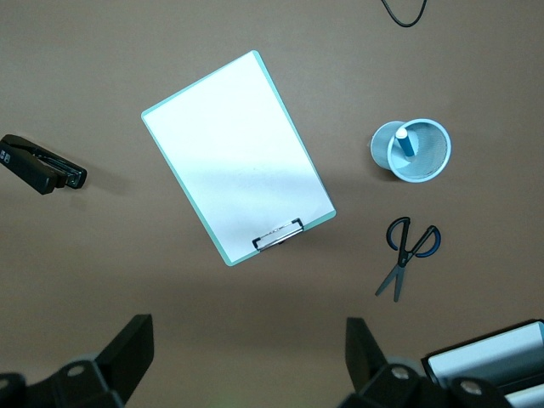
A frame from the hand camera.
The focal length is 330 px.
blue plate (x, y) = No blue plate visible.
